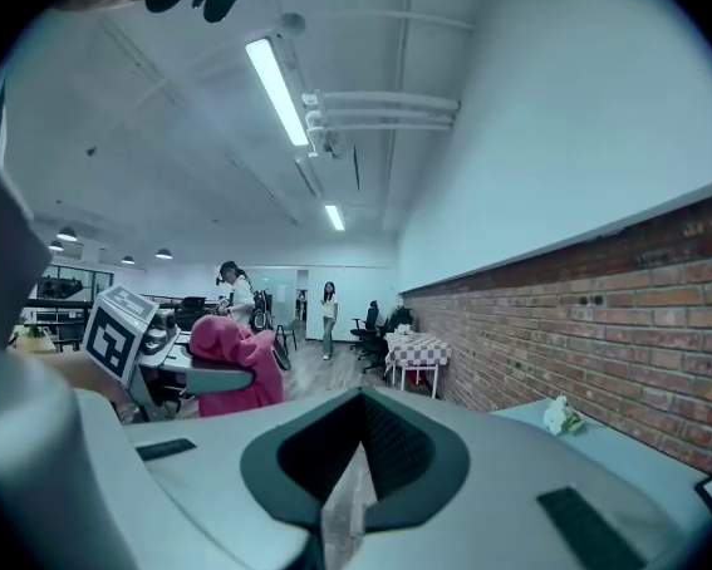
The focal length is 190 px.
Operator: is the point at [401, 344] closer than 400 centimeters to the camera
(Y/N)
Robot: Y.
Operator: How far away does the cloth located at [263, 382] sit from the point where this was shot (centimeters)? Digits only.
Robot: 19.9
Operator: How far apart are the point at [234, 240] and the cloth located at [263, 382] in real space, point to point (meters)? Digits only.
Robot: 5.909
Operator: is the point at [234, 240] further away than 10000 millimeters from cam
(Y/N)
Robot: N.
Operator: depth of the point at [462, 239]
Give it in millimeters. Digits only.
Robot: 1324
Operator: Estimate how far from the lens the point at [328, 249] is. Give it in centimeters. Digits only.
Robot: 480.0
